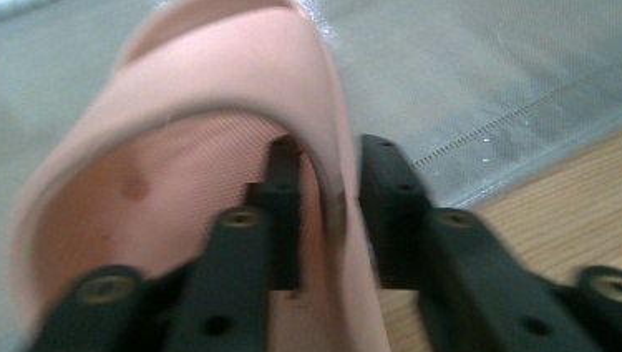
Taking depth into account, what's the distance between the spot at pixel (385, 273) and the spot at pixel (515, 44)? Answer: ~6.5 inches
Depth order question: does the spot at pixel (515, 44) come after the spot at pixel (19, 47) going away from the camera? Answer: no
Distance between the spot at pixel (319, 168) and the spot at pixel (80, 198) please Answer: ~3.4 inches
